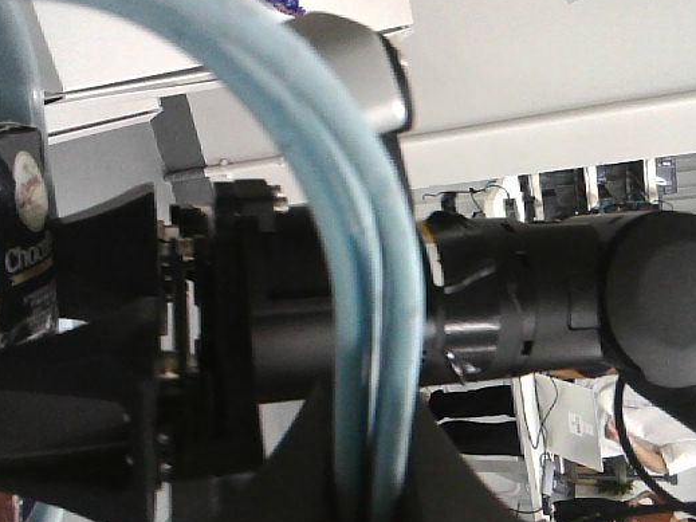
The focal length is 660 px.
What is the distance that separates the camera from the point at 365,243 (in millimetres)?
89

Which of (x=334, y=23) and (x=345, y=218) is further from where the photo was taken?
(x=334, y=23)

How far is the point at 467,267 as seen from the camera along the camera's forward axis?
227mm

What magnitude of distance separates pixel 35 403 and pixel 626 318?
192mm

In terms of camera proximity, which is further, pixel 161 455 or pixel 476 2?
pixel 476 2

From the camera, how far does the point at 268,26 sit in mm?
83

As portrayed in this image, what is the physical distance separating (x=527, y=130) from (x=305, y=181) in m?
1.301

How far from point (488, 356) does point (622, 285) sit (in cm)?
5.6

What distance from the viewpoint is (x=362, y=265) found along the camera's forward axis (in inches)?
3.52

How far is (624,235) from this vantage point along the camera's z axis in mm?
241

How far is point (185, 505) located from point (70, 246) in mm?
103

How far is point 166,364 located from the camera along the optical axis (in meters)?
0.197

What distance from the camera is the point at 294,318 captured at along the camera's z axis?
202 mm

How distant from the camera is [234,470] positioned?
0.186 m

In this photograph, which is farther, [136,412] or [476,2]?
[476,2]

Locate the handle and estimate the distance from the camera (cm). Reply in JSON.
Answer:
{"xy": [354, 228], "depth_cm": 8.9}

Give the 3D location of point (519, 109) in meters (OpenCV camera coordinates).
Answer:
(0.342, -0.302, 1.303)

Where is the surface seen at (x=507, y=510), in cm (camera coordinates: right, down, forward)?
(1.7, 2.7, 7.2)
